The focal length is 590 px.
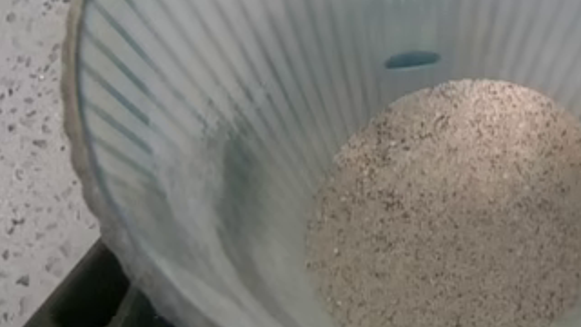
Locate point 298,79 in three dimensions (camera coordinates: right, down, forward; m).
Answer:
(0.002, -0.019, 0.135)

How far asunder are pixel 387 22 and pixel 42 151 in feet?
0.37

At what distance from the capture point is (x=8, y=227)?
182 millimetres

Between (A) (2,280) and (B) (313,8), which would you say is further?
(A) (2,280)

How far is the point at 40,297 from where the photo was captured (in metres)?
0.17

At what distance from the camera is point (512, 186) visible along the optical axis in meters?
0.15

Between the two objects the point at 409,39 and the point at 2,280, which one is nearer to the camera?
the point at 409,39

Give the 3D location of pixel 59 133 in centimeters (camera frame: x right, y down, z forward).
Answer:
(-7.0, -0.9, 19.2)

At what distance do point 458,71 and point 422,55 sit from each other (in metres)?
0.01

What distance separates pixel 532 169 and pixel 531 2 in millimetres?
45

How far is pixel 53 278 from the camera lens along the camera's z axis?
174 mm

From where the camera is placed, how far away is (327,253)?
6.07 inches

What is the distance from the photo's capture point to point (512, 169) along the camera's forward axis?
15.1 centimetres

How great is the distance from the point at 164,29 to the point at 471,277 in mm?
95

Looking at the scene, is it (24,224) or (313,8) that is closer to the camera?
(313,8)

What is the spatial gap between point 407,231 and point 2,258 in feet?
0.38

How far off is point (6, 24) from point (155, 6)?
13.7 cm

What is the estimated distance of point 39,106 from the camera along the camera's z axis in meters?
0.20

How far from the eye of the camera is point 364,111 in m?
0.16

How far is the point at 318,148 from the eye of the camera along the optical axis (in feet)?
0.50

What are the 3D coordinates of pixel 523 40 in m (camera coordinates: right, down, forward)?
(0.058, -0.031, 0.139)
